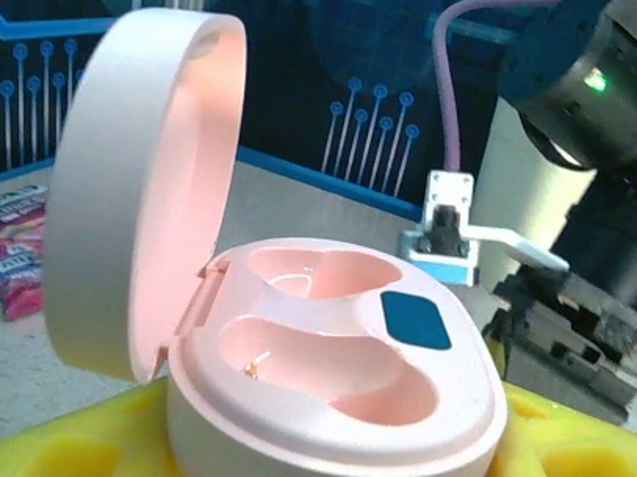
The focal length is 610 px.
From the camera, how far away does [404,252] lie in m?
0.295

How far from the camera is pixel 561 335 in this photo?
27.7 centimetres

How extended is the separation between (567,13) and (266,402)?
26.6 cm

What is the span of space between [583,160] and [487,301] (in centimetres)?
35.0

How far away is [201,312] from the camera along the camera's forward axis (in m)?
0.078

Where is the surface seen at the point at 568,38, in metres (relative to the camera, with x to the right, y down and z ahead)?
(0.109, -0.087, 0.257)

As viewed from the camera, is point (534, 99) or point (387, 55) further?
point (387, 55)

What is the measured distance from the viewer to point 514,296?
1.000 feet

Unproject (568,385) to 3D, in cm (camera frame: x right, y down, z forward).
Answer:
(11.0, 6.4, 27.0)

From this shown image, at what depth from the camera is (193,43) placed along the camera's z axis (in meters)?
0.067

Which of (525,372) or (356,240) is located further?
(356,240)

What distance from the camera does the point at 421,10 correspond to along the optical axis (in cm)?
73.8

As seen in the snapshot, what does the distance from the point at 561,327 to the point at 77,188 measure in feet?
0.850

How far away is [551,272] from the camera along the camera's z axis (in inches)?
10.80

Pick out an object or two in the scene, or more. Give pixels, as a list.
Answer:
- pink charging case (326, 398)

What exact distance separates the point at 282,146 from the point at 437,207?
0.621m

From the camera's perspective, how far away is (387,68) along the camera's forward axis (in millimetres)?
781

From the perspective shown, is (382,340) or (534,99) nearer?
(382,340)
